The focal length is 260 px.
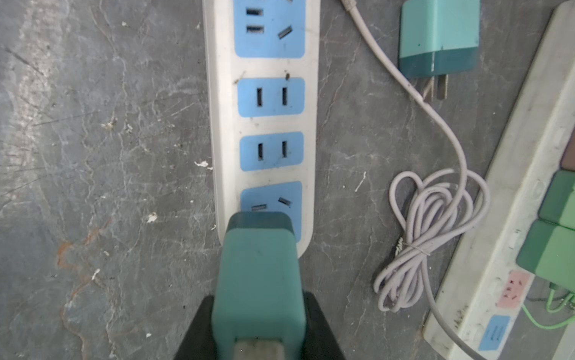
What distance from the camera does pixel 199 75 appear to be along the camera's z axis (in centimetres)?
12.5

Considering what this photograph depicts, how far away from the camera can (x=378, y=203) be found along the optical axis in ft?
0.68

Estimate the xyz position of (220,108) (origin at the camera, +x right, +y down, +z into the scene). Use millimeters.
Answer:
(-30, -29, 107)

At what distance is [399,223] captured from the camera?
0.22 metres

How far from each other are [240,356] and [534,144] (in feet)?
0.90

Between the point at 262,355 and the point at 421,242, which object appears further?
the point at 421,242

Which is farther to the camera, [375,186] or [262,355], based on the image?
[375,186]

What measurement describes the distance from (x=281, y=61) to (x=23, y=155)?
0.12 meters

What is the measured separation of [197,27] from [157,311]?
15.2 centimetres

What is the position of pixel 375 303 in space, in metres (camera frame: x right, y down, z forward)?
(0.072, 0.097, 0.237)

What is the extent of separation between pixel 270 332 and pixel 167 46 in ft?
0.40

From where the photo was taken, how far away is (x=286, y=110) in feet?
0.40

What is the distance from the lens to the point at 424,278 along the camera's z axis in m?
0.22

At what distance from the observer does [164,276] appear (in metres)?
0.15

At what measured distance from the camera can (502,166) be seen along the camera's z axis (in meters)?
0.24

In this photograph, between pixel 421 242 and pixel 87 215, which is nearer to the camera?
pixel 87 215

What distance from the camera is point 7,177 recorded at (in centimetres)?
10.0

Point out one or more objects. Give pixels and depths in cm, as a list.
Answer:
- blue strip (264, 68): 11.1 cm
- slick stone-look table (56, 132): 10.4 cm
